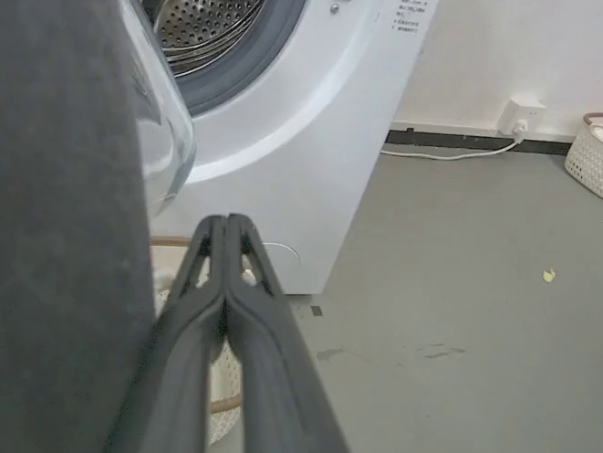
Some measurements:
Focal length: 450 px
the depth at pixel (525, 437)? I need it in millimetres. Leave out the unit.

675

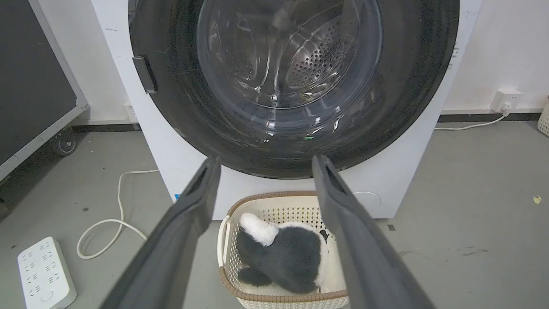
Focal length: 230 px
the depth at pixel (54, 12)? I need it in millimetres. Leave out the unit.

816

